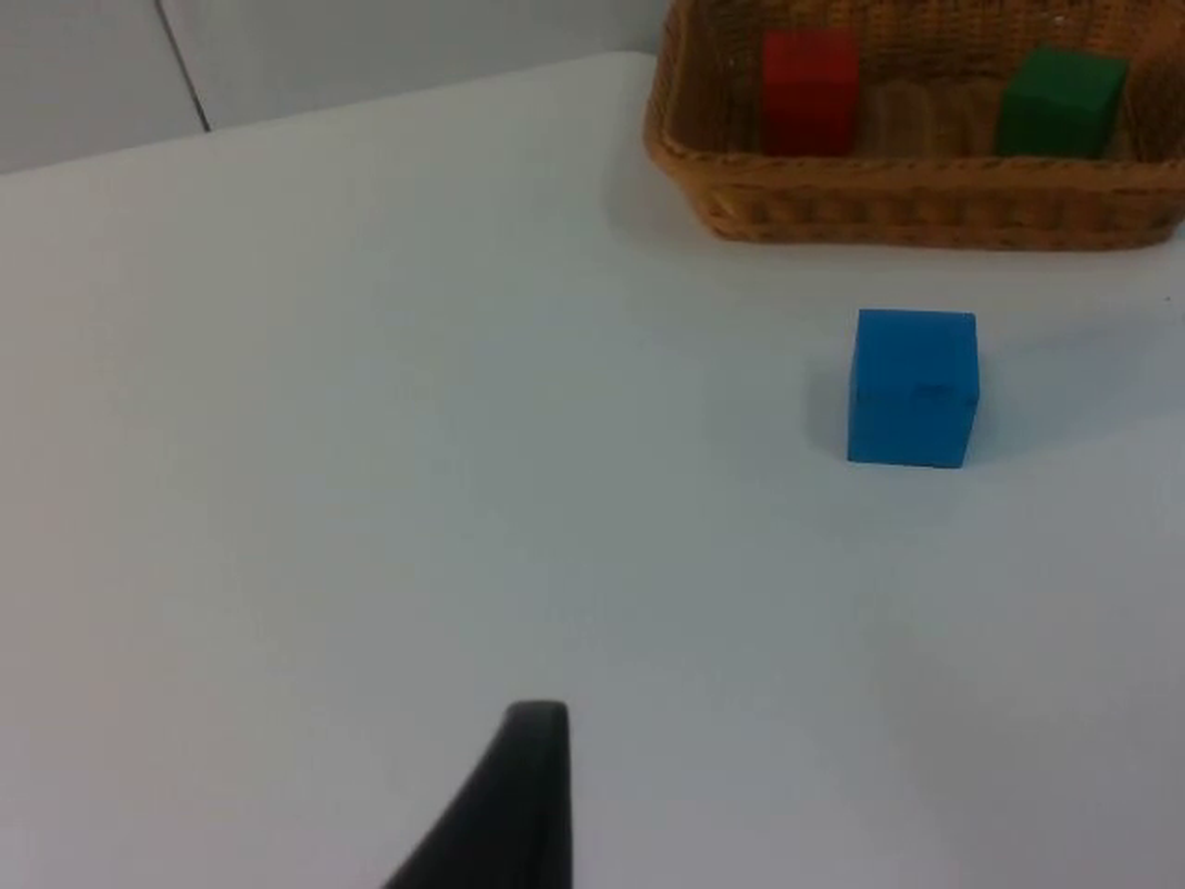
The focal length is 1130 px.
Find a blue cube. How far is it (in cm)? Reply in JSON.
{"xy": [915, 365], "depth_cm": 47.2}
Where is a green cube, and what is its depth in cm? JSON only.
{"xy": [1060, 102], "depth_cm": 56.3}
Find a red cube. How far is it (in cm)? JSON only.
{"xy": [808, 65], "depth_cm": 60.0}
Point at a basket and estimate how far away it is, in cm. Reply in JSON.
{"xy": [919, 180], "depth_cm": 53.4}
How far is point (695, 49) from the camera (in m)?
0.636
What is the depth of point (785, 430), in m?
0.520
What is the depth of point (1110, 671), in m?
0.430
